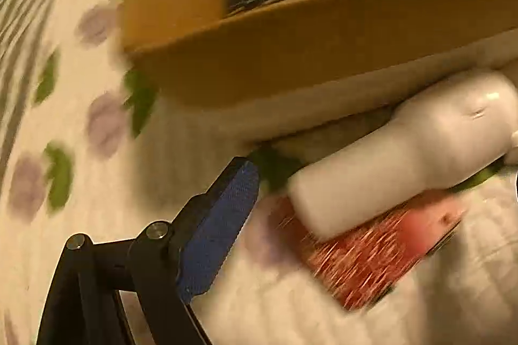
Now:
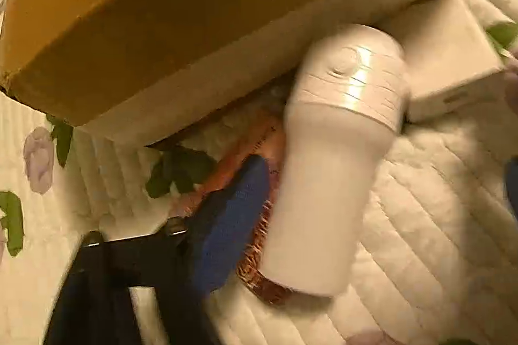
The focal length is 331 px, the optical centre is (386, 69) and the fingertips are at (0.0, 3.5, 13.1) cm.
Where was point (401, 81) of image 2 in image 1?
[510, 128]
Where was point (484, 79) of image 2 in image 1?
out of view
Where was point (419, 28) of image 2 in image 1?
out of view
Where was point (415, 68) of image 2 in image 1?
out of view
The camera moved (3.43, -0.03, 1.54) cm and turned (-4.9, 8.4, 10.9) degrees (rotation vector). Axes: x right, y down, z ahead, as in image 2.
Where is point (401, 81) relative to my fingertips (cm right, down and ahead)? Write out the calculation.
Same point in image 1: (510, 128)
Lens distortion: too large to triangulate
Depth by eye ≈ 12.6 cm
Right of the camera = (x − centre x) × depth / focal length = (401 − 386) × 12.6 / 331 = 0.6 cm
Down from the camera = (y − centre y) × depth / focal length = (81 − 69) × 12.6 / 331 = 0.5 cm
From the fingertips = (right, down, depth) − fingertips = (0.6, 0.5, 12.6) − (0.0, 3.5, 13.1) = (0.6, -3.0, -0.5) cm
Would closing now pinch that exact spot? no
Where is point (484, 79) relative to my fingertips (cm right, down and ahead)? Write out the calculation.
Same point in image 1: out of view, so can't triangulate
Depth by eye ≈ 14.7 cm
Right of the camera ≈ 4.5 cm
Down from the camera ≈ 0.5 cm
From the fingertips = (right, down, depth) − fingertips = (4.5, 0.5, 14.7) − (0.0, 3.5, 13.1) = (4.5, -3.0, 1.6) cm
Would closing now pinch that exact spot? no
